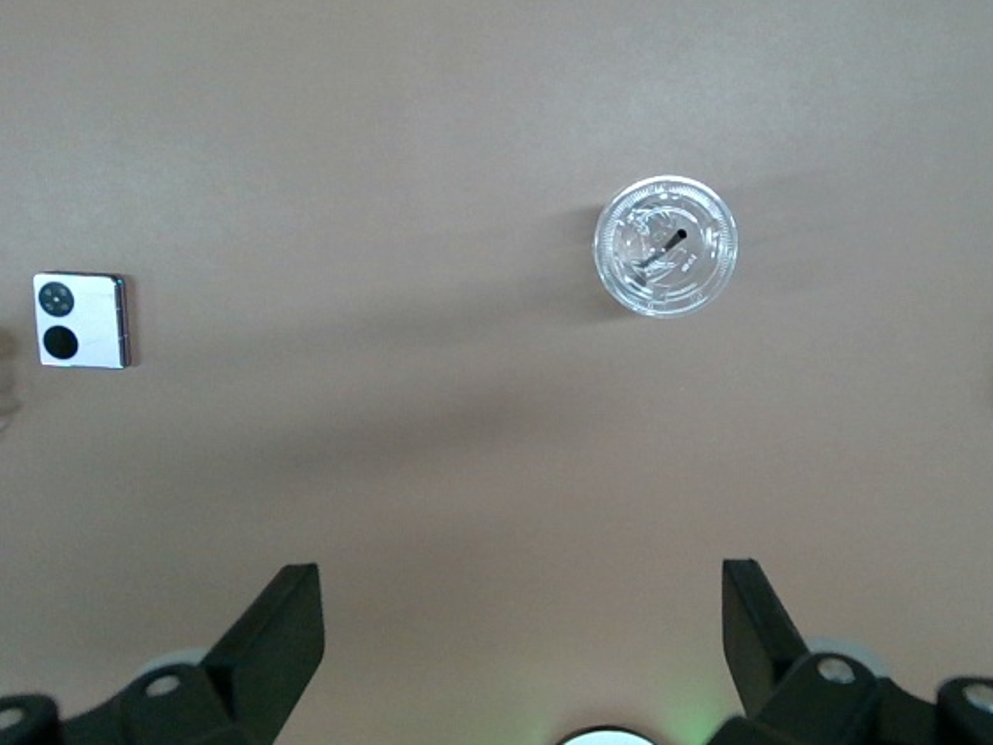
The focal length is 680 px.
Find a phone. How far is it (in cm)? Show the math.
Location: (80, 305)
Opposite edges: (81, 273), (81, 367)
Size in pixels = 367 − 273 = 94 px
Physical size ≈ 8.6 cm
Distance from the camera = focal length × physical size / size in pixels = 680 × 8.6 / 94 = 62.2 cm
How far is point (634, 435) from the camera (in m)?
0.643
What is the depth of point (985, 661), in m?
0.687
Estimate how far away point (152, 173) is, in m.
0.599
